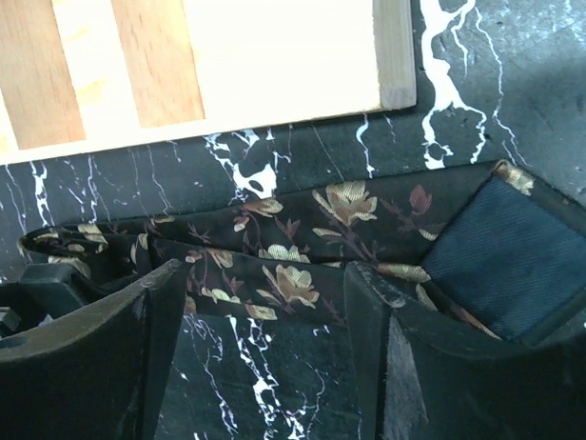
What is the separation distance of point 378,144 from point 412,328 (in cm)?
11.4

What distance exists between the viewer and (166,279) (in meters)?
0.126

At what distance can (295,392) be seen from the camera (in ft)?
0.830

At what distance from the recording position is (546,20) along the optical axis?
14.1 centimetres

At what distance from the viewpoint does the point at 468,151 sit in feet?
0.543

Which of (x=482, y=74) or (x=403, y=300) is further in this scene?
(x=482, y=74)

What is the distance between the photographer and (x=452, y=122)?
166 millimetres

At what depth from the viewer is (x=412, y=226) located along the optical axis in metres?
0.183

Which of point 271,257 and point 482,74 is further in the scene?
point 271,257

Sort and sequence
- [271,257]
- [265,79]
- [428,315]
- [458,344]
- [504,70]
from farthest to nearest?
[271,257], [265,79], [504,70], [428,315], [458,344]

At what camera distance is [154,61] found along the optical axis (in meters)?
0.190

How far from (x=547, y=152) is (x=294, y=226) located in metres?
0.114

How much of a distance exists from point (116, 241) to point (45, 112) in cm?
9.2

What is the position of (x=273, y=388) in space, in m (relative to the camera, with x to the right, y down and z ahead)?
(-0.013, 0.107, 0.261)

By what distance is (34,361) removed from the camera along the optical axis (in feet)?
0.196

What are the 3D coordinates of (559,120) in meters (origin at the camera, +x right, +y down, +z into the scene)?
(0.095, -0.035, 0.148)

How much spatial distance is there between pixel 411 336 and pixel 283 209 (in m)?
0.140

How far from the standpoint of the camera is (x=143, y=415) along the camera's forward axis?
0.105m

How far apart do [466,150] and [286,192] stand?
8.8 cm

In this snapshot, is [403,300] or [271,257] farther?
[271,257]

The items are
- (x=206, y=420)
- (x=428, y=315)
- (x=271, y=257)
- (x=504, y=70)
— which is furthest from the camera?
(x=206, y=420)

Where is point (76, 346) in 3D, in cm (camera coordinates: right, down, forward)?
(-3.9, 2.3, 7.2)

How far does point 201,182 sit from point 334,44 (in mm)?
111
